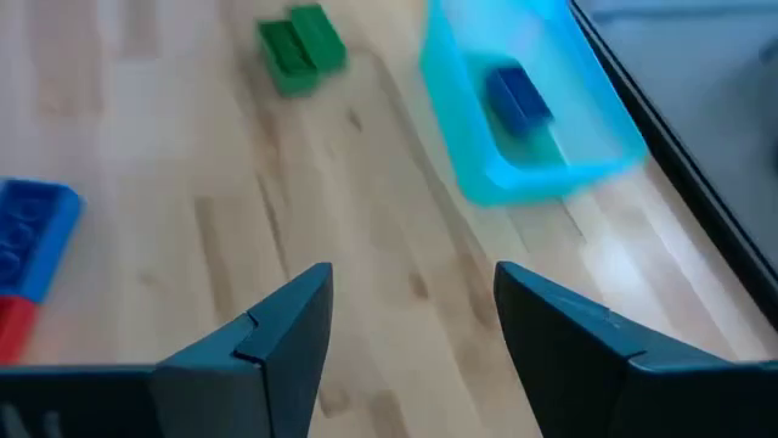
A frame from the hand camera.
Q1. Assuming grippers parked at each side edge of the image and the closer one picks things up, will the left gripper pick up the blue block at (x=39, y=205)?
A1. yes

Q2. Would the right arm have the shorter reach to the red block at (x=22, y=312), if arms stood at the photo's left and right edges?
A2. no

Q3. If you spun the picture half a turn, which of the red block at (x=22, y=312) or the blue block at (x=39, y=205) would sit lower in the frame?
A3. the blue block

